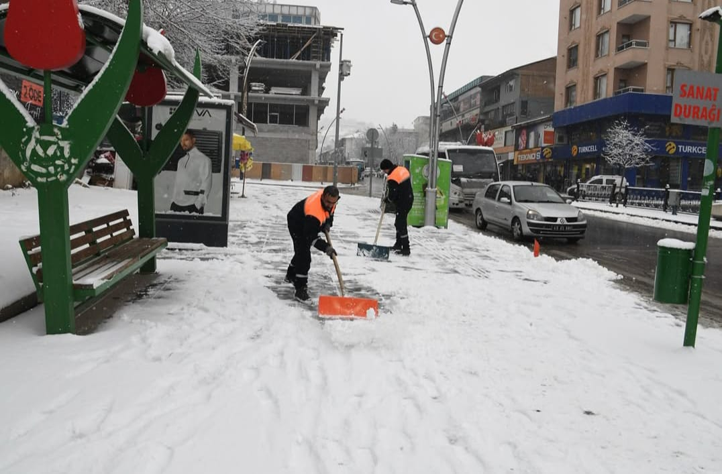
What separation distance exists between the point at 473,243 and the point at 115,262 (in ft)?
28.1

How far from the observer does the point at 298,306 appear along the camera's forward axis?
6.30 meters

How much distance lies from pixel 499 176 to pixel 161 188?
15.1 m

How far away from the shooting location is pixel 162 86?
6812mm

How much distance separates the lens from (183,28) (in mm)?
17672

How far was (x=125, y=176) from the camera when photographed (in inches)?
713

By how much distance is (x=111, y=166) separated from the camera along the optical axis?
18984 mm

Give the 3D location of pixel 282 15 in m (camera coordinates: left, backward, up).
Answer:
(8.32, -60.53, 23.63)

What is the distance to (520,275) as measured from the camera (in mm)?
8789

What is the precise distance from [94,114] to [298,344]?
251cm

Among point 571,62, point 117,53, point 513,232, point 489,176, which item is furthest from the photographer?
point 571,62

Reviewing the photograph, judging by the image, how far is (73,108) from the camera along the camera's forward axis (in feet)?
14.7

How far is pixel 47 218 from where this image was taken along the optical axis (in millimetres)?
4461

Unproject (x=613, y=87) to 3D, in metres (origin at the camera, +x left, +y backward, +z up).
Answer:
(-16.83, -37.91, 9.97)

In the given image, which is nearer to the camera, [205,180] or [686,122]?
[686,122]

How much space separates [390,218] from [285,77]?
140 feet

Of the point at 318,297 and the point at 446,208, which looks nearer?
the point at 318,297

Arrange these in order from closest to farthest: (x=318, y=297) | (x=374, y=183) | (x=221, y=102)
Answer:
(x=318, y=297) → (x=221, y=102) → (x=374, y=183)

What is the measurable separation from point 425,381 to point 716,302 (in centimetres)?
559

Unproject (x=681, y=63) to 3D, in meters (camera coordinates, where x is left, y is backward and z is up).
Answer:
(-20.24, -35.94, 10.98)

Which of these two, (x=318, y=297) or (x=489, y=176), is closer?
(x=318, y=297)

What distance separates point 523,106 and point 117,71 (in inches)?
2323

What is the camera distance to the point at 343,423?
3.53 meters
